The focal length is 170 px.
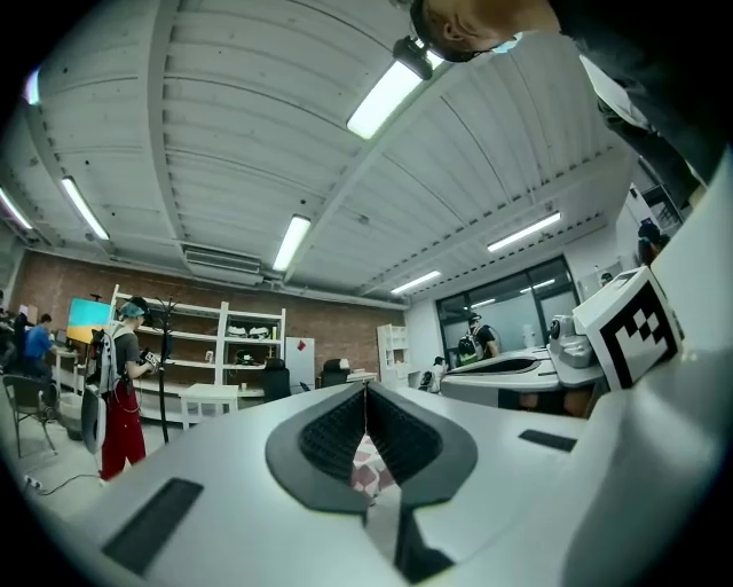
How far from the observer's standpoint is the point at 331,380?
2185 millimetres

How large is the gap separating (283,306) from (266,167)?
9.022ft

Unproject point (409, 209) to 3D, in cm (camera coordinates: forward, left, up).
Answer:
(209.3, -56.6, 113.3)

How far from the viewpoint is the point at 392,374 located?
4126mm

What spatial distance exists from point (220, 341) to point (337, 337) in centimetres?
249.1

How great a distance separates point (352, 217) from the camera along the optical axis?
2.199m

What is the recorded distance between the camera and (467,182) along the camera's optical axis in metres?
1.658

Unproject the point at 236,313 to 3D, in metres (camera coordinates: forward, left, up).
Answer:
(2.426, 2.103, -0.290)

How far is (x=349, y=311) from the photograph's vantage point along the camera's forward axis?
4516 millimetres

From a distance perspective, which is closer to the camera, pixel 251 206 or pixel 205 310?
pixel 251 206

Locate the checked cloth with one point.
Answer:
[369,468]

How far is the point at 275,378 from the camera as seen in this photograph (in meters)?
2.298

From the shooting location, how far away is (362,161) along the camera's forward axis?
4.125 feet

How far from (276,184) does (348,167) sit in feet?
2.650

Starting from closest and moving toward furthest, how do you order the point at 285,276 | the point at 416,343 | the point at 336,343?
the point at 285,276 → the point at 336,343 → the point at 416,343

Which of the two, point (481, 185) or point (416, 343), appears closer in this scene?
point (481, 185)

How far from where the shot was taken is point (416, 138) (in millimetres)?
1214

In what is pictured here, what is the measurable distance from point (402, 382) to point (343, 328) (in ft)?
6.596
